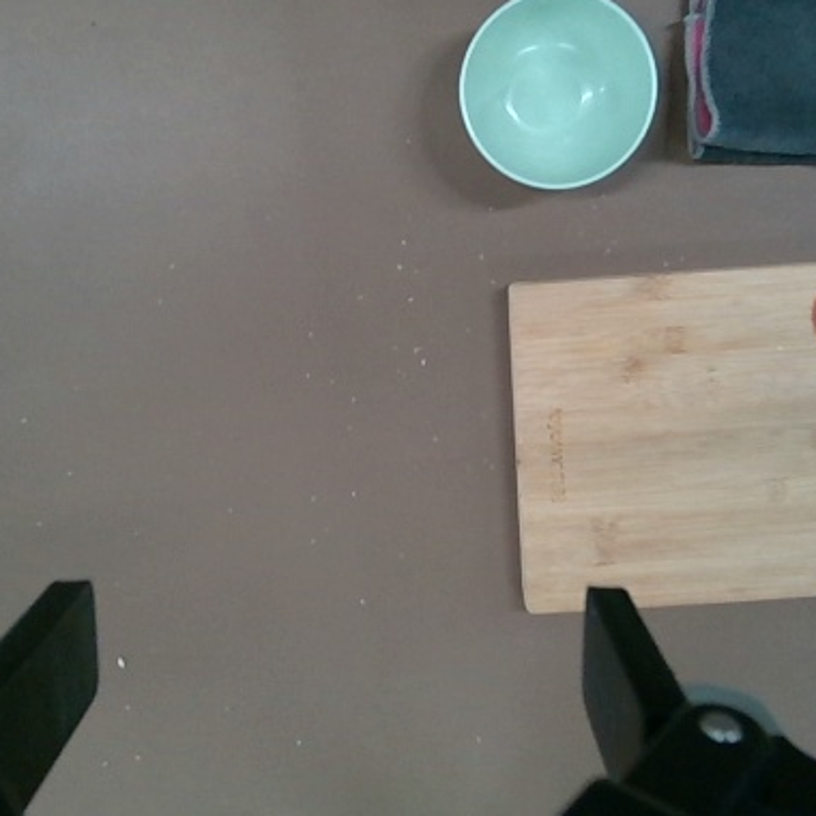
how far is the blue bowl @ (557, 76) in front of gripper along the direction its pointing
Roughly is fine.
393 millimeters
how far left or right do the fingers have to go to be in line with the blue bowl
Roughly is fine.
114 millimeters to the right
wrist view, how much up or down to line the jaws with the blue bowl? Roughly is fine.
163 millimeters up
